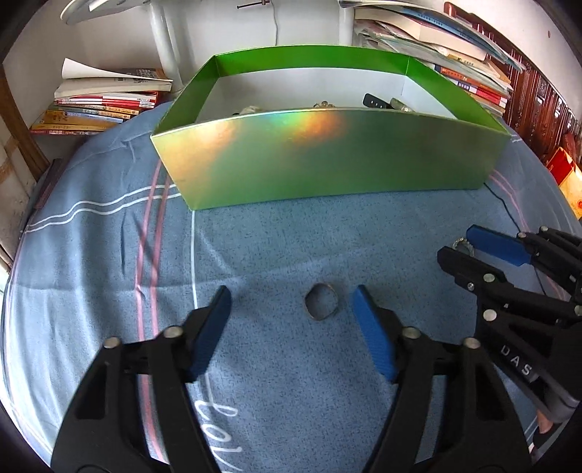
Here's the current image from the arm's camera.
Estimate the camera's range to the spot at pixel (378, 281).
12.9 centimetres
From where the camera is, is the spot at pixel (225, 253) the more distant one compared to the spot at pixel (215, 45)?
no
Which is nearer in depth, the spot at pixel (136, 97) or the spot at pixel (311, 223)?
the spot at pixel (311, 223)
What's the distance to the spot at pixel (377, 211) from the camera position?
15.7 centimetres
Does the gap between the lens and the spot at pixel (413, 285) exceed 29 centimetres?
no
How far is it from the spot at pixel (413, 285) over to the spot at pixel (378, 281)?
2.5 centimetres
